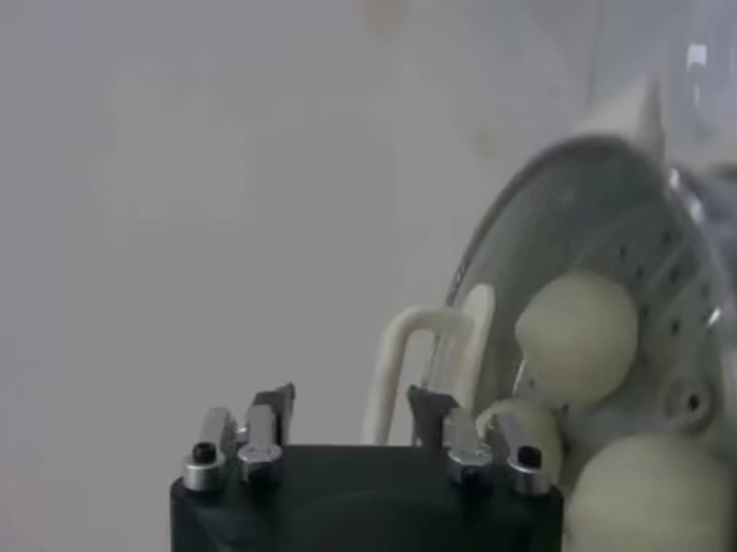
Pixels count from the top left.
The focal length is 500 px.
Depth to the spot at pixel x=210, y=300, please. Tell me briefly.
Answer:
Approximately 559 mm.
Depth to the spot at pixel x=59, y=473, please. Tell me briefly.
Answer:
Approximately 496 mm.
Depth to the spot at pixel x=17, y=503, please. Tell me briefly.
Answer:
Approximately 484 mm.
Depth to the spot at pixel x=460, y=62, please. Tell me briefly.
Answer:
Approximately 679 mm.
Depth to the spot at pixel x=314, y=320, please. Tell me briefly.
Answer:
Approximately 580 mm.
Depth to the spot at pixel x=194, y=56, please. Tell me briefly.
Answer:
Approximately 615 mm.
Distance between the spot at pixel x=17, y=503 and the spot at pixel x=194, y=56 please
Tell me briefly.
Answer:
Best guess: 553 mm.
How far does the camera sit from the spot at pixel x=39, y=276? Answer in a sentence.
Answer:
It's 530 mm away.
